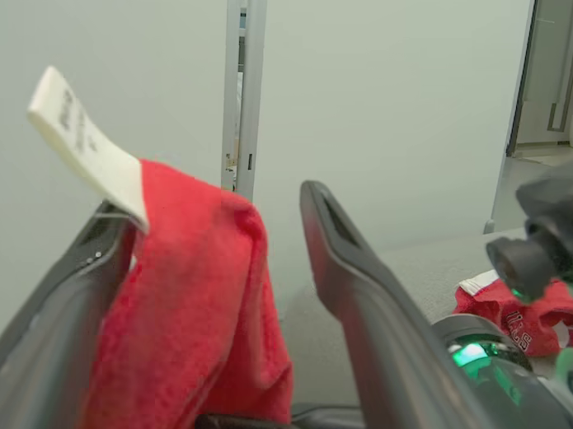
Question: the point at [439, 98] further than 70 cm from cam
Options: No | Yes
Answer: Yes

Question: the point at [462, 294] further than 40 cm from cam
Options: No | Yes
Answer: Yes

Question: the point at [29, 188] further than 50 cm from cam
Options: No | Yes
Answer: Yes

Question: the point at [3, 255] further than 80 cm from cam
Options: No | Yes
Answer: No

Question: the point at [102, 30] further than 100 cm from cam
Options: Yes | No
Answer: No

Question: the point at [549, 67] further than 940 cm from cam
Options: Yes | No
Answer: No

